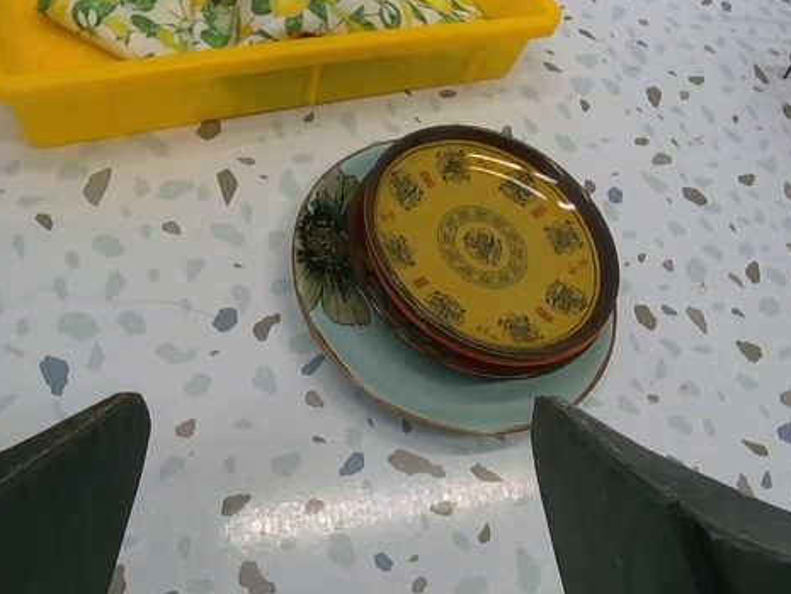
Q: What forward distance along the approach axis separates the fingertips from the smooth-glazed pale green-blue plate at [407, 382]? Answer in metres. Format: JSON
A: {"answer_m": 0.121}
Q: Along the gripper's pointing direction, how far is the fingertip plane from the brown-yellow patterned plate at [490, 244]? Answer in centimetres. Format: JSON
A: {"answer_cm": 19.2}
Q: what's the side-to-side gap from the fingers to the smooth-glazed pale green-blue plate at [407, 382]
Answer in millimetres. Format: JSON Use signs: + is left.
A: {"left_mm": -26}
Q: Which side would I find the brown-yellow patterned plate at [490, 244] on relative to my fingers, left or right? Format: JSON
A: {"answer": "right"}
